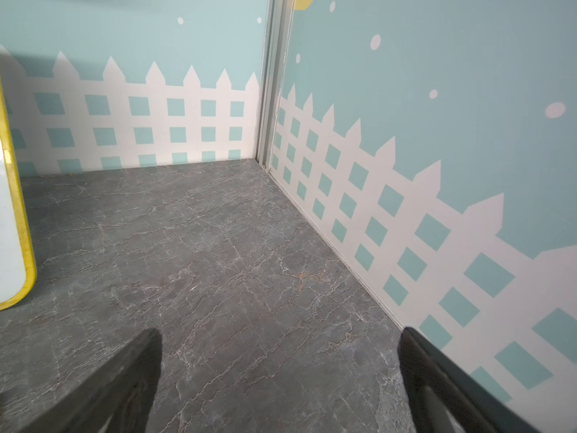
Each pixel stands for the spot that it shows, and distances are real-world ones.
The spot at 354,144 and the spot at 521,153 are 184 millimetres apart.
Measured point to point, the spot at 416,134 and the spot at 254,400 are 296 millimetres apart.
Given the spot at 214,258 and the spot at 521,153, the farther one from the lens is the spot at 214,258.
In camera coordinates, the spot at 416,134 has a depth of 278 millimetres.
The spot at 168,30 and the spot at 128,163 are 231 millimetres apart.
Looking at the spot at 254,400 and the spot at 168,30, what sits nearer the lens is the spot at 254,400.
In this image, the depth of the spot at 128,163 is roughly 456 millimetres.
